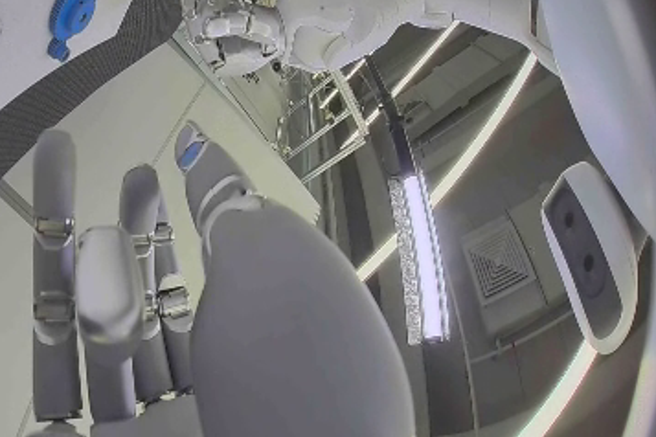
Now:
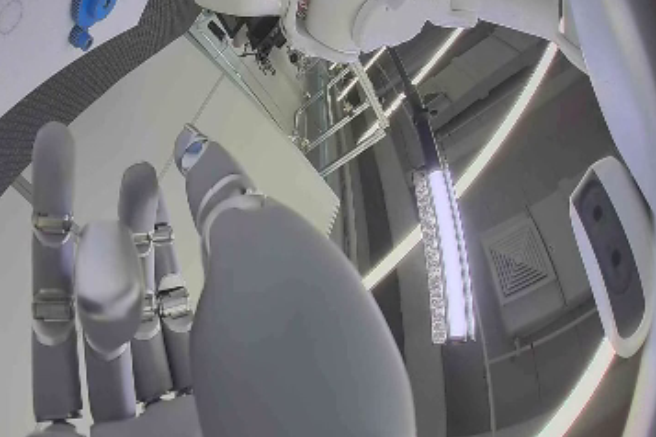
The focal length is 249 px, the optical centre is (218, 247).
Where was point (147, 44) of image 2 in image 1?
[127, 53]
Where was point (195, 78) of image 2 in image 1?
[178, 85]
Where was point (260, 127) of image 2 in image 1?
[240, 135]
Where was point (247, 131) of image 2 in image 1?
[228, 138]
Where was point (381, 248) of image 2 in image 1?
[362, 253]
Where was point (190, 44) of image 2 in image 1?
[173, 51]
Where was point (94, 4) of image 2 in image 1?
[71, 18]
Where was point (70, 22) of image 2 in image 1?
[48, 36]
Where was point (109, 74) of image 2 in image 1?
[88, 82]
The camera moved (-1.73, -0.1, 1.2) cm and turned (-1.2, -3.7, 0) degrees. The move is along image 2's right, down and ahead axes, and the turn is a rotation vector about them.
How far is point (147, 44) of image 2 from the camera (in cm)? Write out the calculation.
In image 1: (127, 53)
Lens distortion: too large to triangulate
Depth ≈ 48.3 cm
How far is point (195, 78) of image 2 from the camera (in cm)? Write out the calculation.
In image 1: (178, 85)
Lens distortion: too large to triangulate
Depth ≈ 132.6 cm
